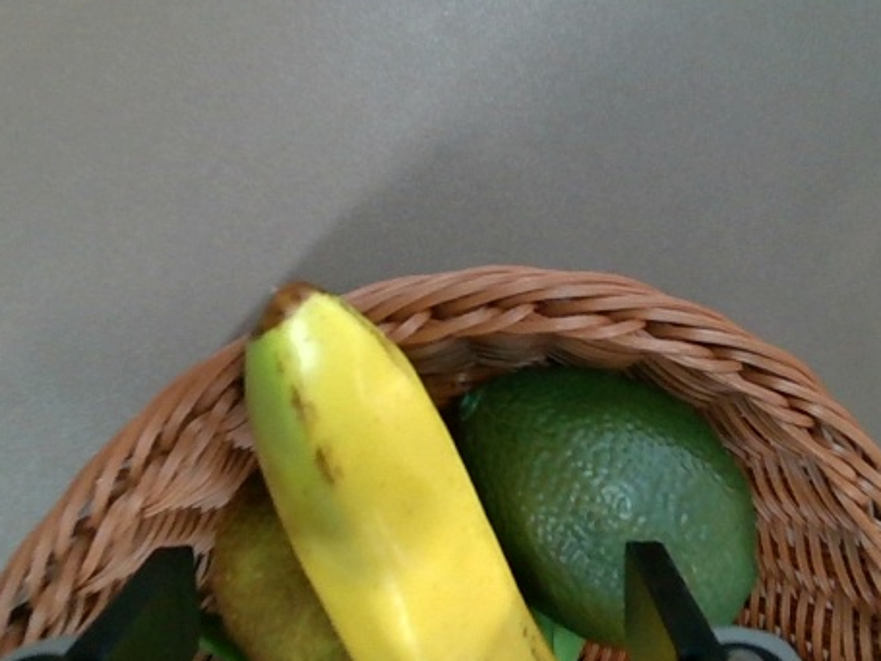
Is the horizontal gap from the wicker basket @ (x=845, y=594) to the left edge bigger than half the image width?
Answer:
Yes
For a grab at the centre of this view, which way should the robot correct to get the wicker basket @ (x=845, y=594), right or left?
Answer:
Right
